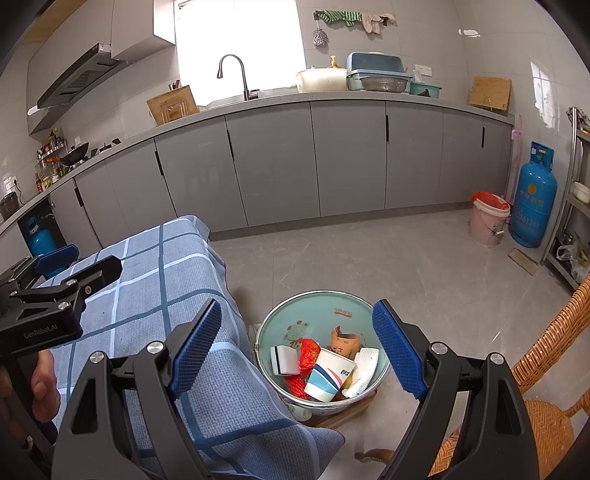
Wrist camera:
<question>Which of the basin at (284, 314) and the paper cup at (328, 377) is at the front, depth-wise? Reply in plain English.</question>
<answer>The paper cup is the nearer one.</answer>
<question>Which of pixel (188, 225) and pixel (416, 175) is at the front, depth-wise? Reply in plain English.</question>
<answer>Pixel (188, 225) is the nearer one.</answer>
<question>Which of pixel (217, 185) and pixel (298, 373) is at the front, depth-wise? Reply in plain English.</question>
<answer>Pixel (298, 373) is the nearer one.</answer>
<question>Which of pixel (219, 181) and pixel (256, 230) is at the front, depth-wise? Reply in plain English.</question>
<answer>Pixel (219, 181) is the nearer one.</answer>
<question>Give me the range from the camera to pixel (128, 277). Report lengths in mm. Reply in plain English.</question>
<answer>349 millimeters.</answer>
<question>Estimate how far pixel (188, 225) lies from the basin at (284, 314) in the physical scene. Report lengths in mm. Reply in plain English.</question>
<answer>About 321 millimeters apart.</answer>
